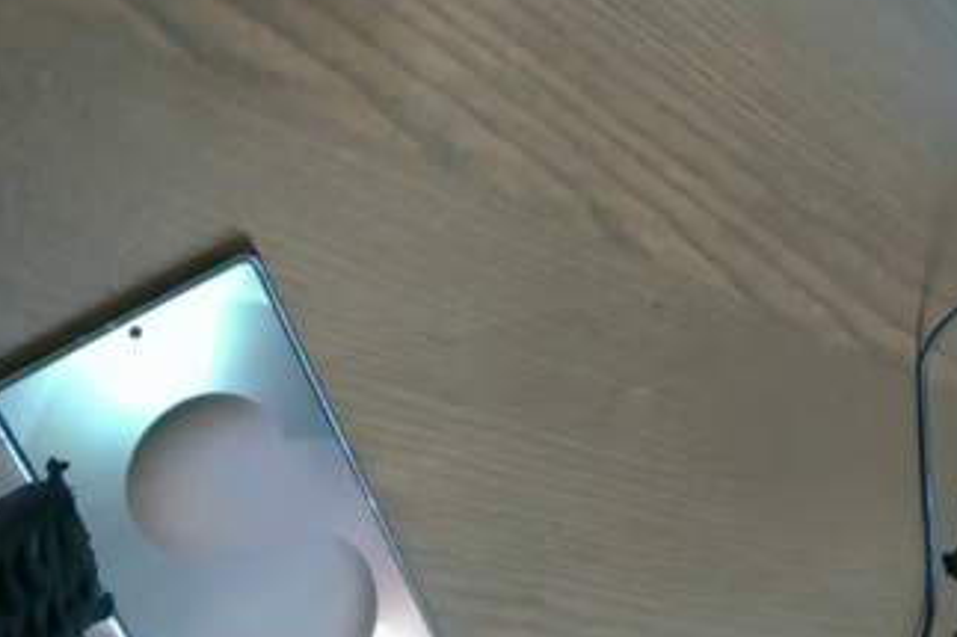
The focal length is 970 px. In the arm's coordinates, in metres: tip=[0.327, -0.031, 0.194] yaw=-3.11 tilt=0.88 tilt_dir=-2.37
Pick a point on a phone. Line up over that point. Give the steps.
Phone: at (279, 629)
Where the gripper would land: (28, 384)
Gap right in the picture ≈ 0.074 m
Gap up in the picture ≈ -0.077 m
Picture right, in the arm's axes = (cos(yaw), sin(yaw)) = (cos(-3.11), sin(-3.11)) = (-1.000, -0.032)
Picture up, in the arm's axes = (-sin(yaw), cos(yaw)) = (0.032, -1.000)
Move = gap right * picture right + gap up * picture up = 0.074 * (-1.000, -0.032) + (-0.077) * (0.032, -1.000) = (-0.076, 0.075) m
Target = tip + move = (0.327, -0.031) + (-0.076, 0.075) = (0.251, 0.044) m
Distance to move = sqrt((-0.076)^2 + 0.075^2) = 0.107 m
Lined up before the move (within 0.02 m)? 0.107 >= 0.02, so no
